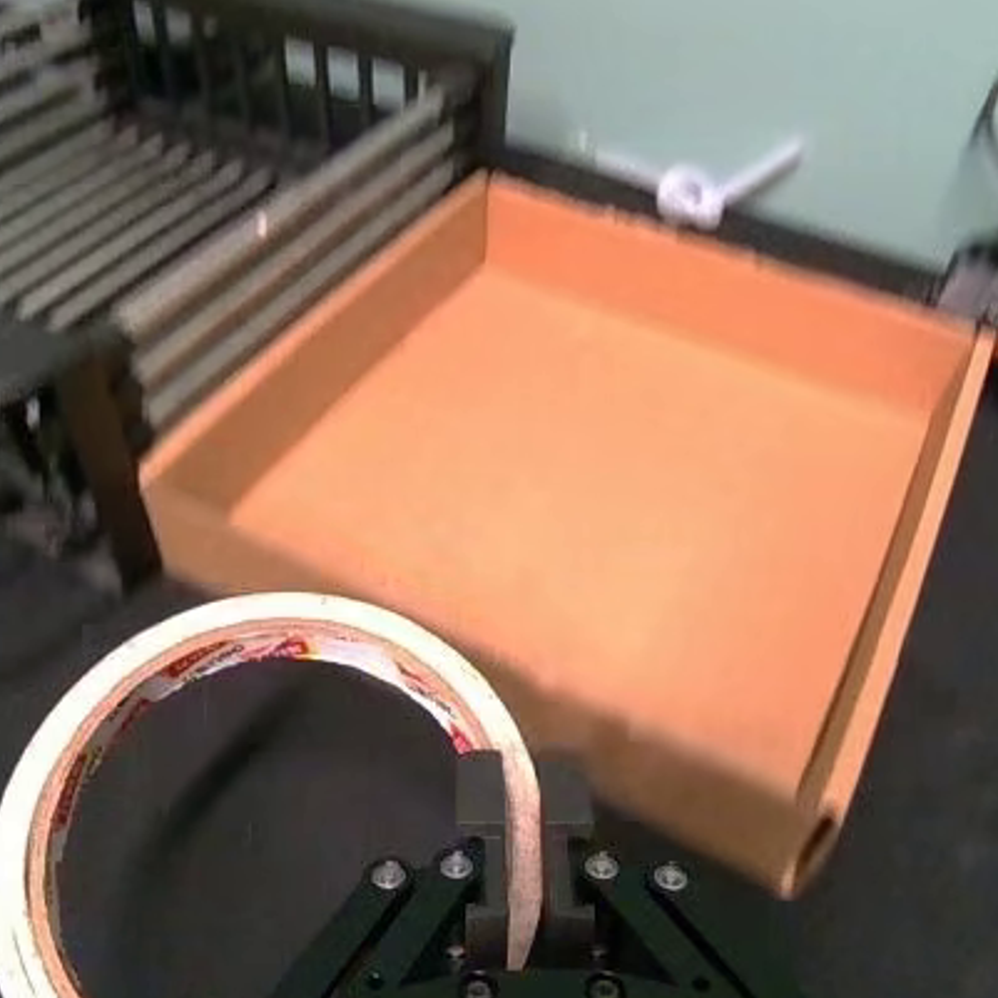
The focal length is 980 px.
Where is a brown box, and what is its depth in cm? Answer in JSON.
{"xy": [638, 456], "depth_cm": 33.8}
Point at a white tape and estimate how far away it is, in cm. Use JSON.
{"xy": [222, 635], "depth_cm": 19.2}
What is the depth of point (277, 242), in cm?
30.5
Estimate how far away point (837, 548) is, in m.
0.31
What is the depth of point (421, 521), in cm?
31.4
